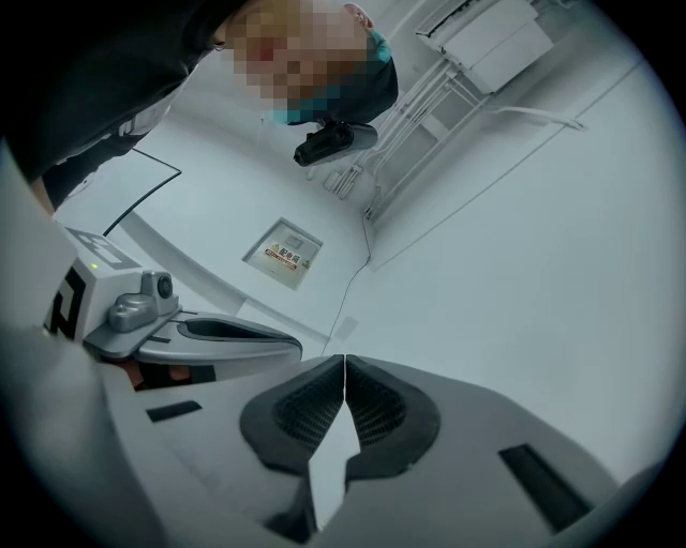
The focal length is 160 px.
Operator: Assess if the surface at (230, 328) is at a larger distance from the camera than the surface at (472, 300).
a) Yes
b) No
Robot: b) No
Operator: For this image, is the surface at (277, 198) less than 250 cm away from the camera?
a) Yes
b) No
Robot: a) Yes
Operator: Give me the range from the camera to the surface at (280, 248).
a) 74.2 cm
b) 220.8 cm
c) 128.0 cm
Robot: c) 128.0 cm
